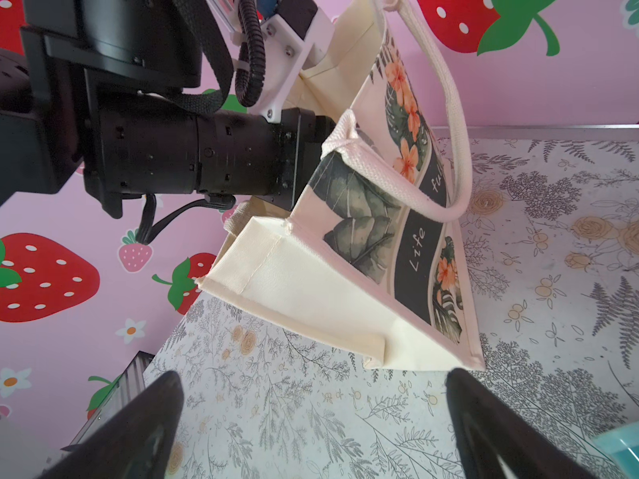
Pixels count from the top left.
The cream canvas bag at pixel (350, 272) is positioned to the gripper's right.
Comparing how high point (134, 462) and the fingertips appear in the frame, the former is lower.
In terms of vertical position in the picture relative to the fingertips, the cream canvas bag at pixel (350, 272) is further up.
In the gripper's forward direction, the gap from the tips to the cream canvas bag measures 3 inches.
